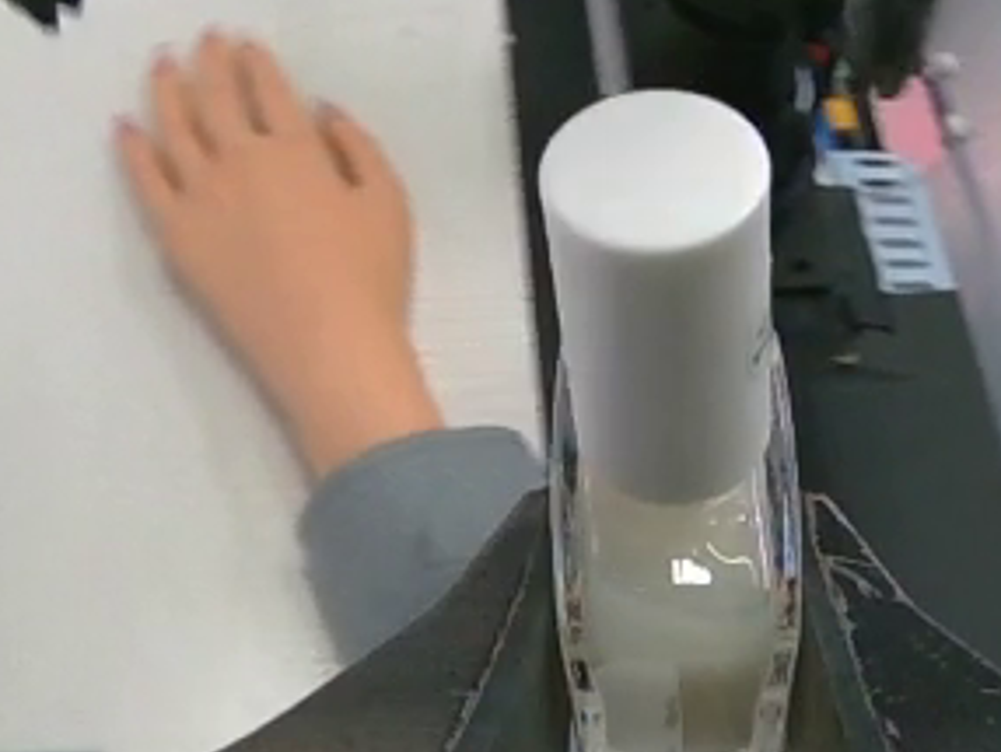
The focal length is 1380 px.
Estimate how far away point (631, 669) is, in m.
0.121
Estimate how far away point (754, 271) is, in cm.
9.6
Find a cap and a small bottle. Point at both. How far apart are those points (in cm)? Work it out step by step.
Cap: pixel (656, 173), depth ≈ 9.3 cm
Small bottle: pixel (670, 449), depth ≈ 10.7 cm
Gap across the image ≈ 2.0 cm
Depth gap = 10.7 − 9.3 = 1.4 cm
Total distance = √(gap across the image² + depth gap²) = √(2.0² + 1.4²) = 2.4 cm
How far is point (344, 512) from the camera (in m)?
0.407
